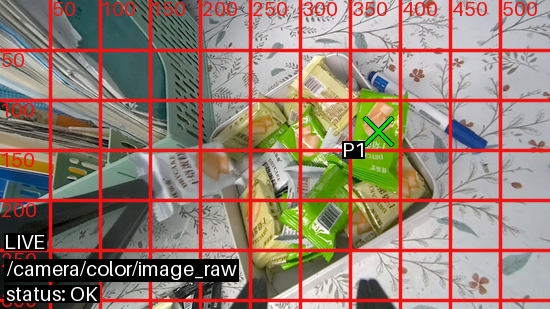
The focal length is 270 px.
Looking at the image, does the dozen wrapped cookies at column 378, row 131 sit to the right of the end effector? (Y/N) Y
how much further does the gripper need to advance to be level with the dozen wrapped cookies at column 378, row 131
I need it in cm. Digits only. 16.0
